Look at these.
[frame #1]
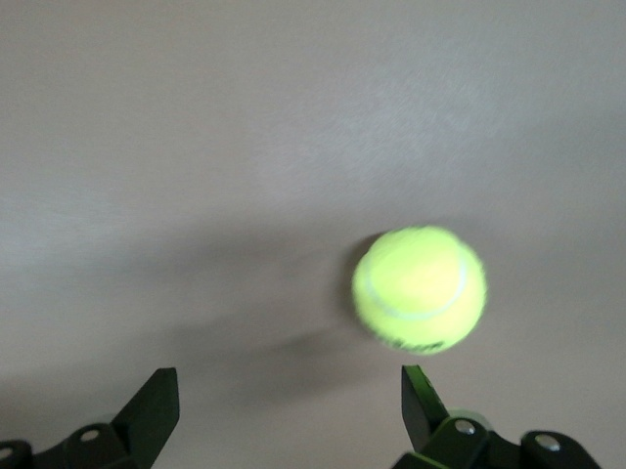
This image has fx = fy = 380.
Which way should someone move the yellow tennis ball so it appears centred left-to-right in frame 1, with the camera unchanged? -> left
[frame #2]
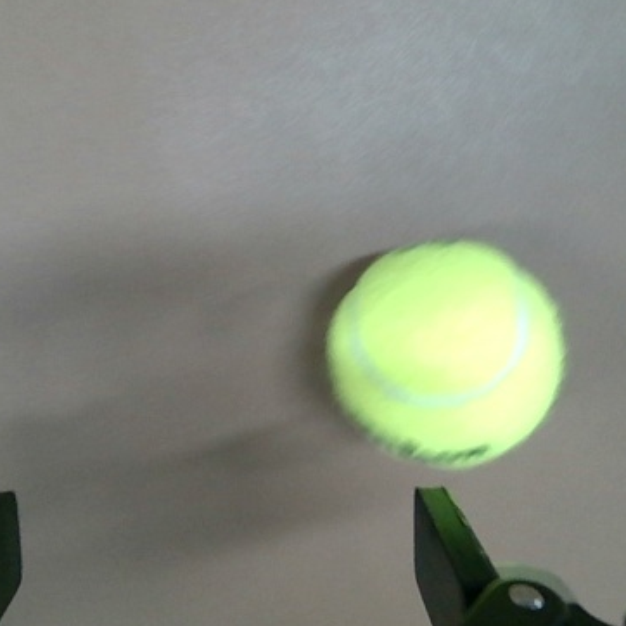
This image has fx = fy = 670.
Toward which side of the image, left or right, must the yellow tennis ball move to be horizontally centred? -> left
